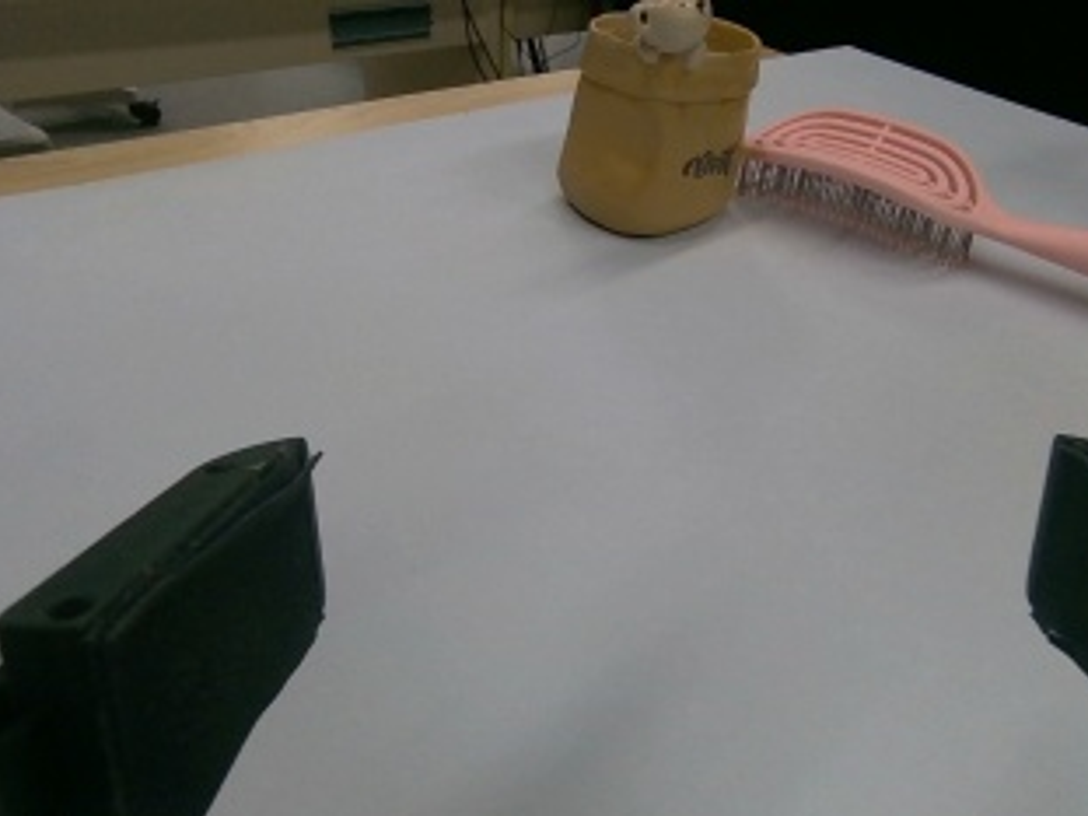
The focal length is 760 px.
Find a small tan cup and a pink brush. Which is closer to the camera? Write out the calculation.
Small tan cup: at (659, 113), depth ≈ 30.6 cm
Pink brush: at (865, 169), depth ≈ 34.5 cm
Comparison: 30.6 < 34.5
Closer: small tan cup
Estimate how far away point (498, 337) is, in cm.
27.3
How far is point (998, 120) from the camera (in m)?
0.538
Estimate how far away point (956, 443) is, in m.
0.253
